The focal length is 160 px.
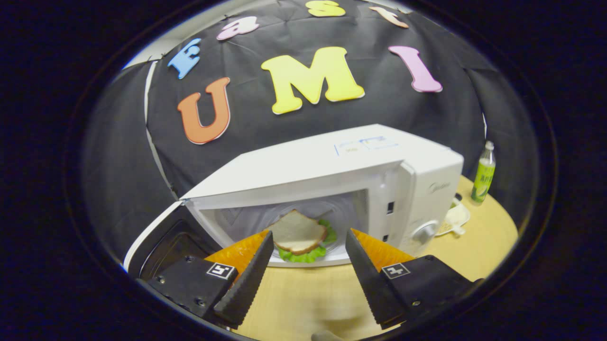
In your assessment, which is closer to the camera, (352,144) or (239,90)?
(352,144)

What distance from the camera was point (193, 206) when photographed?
19.0 cm

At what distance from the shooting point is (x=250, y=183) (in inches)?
7.25

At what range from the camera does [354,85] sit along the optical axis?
460mm

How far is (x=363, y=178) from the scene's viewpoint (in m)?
0.149

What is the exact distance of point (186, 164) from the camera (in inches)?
23.79

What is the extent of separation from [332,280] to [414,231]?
194 millimetres

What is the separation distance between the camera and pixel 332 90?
48.3 cm

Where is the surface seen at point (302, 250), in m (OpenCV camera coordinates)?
(-0.005, 0.161, 0.248)

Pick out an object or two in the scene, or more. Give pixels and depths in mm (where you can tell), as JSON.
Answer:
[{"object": "green bottle", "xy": [484, 177]}, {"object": "sandwich", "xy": [301, 235], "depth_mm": 285}, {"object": "small dish", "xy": [455, 218]}]

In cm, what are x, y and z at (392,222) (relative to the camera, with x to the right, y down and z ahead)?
(12.6, 7.9, 18.3)

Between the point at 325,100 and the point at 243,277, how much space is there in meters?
0.595

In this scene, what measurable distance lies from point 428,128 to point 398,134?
41.4 cm

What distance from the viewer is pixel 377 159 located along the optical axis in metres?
0.155

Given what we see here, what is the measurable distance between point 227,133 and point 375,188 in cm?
59.6

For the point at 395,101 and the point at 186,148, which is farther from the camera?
the point at 186,148

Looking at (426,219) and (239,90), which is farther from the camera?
(239,90)

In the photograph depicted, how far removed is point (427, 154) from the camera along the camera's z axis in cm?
13.6
